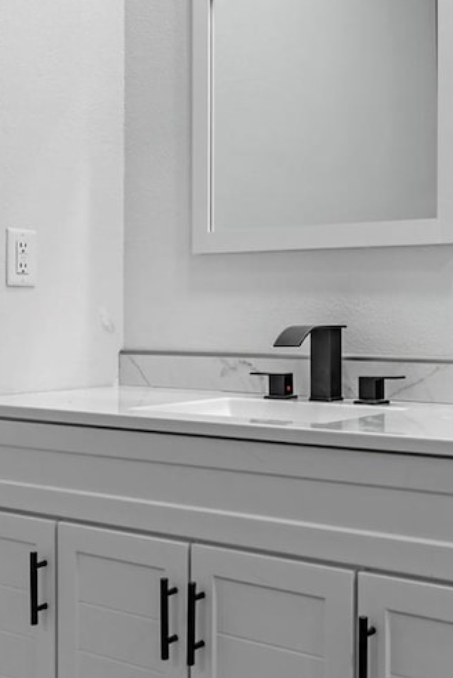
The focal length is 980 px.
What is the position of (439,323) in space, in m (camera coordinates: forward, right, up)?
(1.76, 0.39, 0.03)

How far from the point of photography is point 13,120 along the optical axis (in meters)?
2.00

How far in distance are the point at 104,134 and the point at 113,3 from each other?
30cm

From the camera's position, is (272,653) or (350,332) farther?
(350,332)

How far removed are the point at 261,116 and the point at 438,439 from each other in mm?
977

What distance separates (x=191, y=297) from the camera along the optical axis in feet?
6.96

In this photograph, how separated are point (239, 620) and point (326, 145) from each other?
920 mm

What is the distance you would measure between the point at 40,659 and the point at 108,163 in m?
1.06

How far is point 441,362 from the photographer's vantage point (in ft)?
5.71

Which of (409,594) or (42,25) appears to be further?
(42,25)

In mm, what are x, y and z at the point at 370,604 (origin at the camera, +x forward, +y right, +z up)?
(1308, 194, -356)

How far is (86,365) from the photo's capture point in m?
2.16

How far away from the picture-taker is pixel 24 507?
1759 mm

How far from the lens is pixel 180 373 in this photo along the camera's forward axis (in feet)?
6.98

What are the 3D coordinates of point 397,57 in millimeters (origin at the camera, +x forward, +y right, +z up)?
(1783, 314, 519)

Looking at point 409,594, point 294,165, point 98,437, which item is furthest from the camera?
point 294,165

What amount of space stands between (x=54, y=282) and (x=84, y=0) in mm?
618

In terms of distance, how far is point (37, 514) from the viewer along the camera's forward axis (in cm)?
174

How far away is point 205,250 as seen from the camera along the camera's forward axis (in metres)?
2.07

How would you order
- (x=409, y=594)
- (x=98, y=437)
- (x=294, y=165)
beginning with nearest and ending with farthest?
(x=409, y=594) → (x=98, y=437) → (x=294, y=165)

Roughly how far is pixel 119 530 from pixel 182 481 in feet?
0.55

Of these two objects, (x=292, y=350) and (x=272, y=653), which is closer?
(x=272, y=653)

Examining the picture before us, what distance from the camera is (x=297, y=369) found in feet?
6.40
